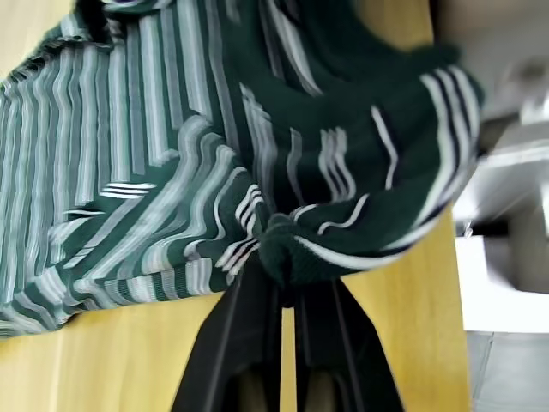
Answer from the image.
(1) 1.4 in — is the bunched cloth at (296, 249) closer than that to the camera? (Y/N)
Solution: N
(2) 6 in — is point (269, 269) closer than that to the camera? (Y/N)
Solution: Y
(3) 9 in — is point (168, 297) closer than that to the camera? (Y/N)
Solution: Y
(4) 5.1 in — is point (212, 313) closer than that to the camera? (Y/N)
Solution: Y
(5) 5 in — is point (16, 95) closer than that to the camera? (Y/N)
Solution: N
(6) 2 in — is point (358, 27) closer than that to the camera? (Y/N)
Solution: N
